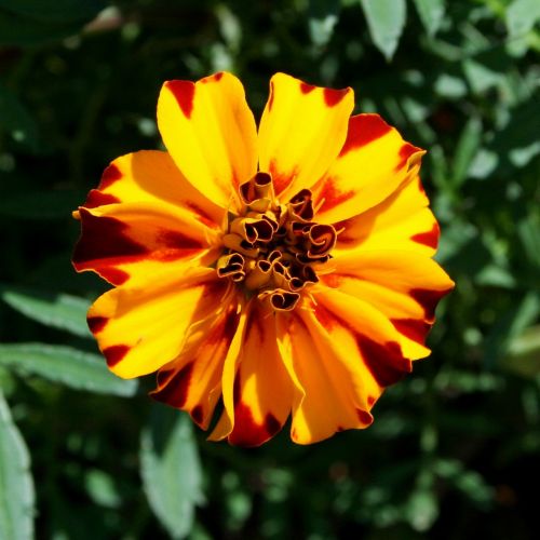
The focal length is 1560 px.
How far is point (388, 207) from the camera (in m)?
0.18
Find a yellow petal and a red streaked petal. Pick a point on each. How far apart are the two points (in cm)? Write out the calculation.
Yellow petal: pixel (140, 240), depth ≈ 17.6 cm
Red streaked petal: pixel (301, 132), depth ≈ 18.1 cm
Difference in the image plane ≈ 2.2 cm
Depth difference = 18.1 − 17.6 = 0.5 cm
Total distance = √(difference in the image plane² + depth difference²) = √(2.2² + 0.5²) = 2.3 cm
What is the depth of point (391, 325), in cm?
17.6
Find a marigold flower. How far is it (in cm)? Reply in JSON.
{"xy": [265, 260], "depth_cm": 17.6}
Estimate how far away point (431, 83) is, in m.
0.24
